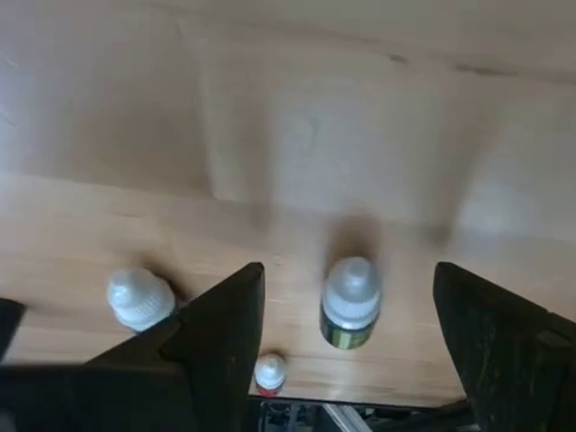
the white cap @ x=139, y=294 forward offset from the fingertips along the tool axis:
0.6 cm
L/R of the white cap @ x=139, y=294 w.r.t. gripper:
left
